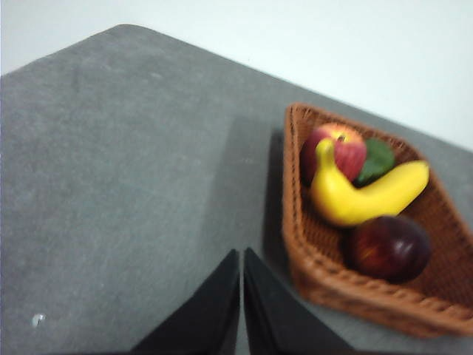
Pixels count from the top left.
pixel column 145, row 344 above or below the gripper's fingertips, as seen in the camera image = below
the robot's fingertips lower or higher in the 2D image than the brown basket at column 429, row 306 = higher
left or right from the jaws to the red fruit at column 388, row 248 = right
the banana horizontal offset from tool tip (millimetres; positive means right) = 94
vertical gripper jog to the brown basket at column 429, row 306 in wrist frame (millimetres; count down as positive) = 92
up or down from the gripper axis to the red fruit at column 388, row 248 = down
